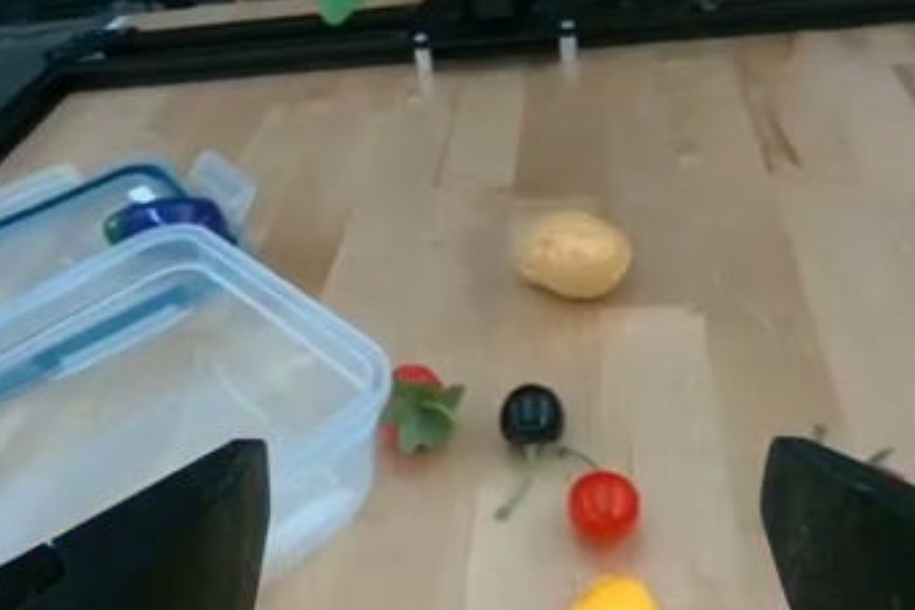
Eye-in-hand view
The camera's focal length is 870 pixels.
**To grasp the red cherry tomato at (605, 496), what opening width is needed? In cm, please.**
2.4 cm.

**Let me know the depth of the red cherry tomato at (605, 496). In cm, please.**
30.1 cm.

